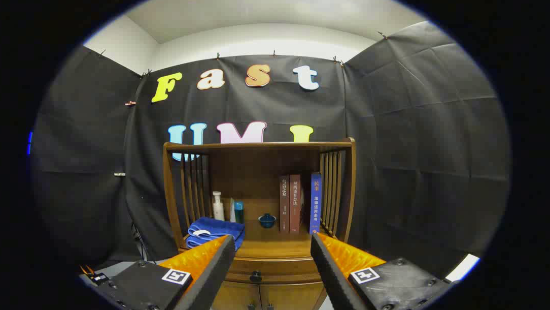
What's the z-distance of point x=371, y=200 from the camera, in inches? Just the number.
35.2
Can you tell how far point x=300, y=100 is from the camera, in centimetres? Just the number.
115.9
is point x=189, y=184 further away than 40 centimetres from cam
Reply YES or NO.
YES.
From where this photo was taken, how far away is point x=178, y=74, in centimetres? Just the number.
111.1
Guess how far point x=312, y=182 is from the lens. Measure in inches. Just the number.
22.6
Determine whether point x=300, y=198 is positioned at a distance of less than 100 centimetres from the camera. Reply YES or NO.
YES.
